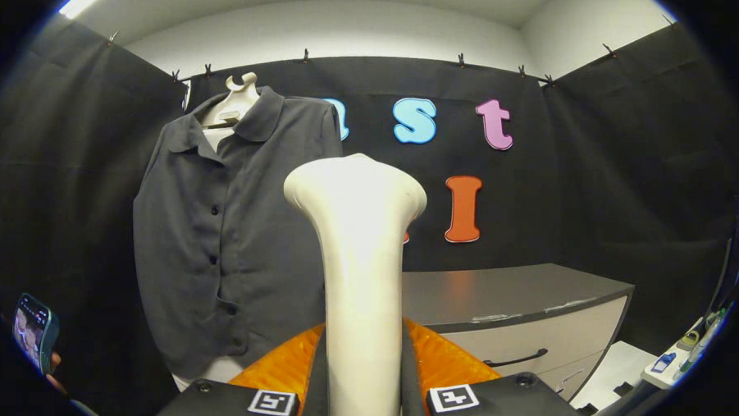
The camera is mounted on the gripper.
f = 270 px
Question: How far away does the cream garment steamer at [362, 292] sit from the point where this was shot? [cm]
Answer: 11.4 centimetres

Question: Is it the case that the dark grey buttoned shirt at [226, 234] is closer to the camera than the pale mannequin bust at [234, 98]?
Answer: yes

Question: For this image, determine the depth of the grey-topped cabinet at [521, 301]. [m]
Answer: 0.405 metres

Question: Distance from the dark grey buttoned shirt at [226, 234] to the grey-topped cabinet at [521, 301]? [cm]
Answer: 53.7 centimetres

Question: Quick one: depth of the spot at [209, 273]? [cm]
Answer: 39.7 centimetres

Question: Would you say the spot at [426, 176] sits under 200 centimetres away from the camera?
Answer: yes

